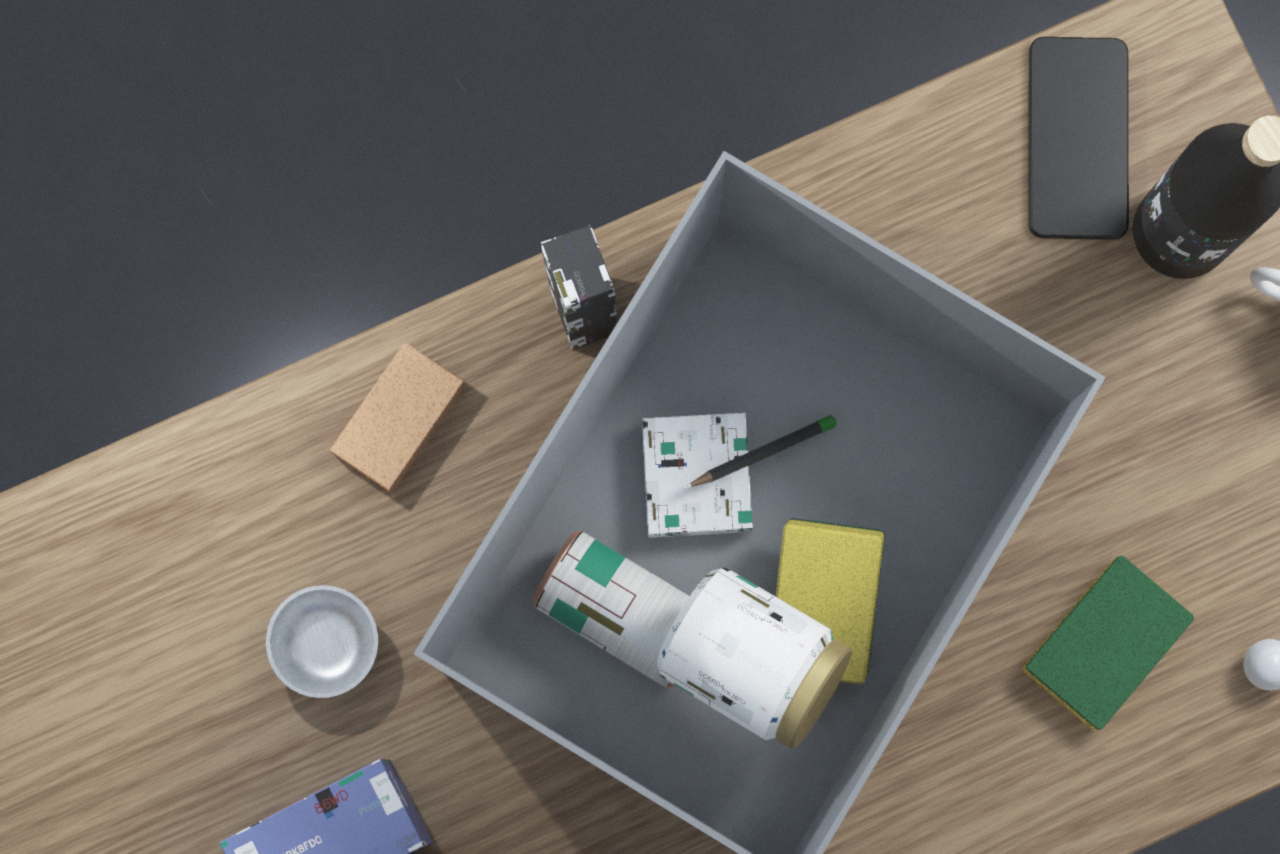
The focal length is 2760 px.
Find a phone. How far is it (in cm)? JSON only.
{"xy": [1078, 138], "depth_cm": 209.4}
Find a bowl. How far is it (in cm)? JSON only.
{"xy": [322, 641], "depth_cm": 205.3}
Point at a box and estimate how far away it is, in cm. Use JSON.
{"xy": [686, 461], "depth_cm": 204.1}
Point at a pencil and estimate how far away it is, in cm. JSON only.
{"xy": [765, 451], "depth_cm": 204.1}
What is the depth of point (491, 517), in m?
2.07
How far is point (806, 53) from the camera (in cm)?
289.9
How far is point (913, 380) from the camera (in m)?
2.08
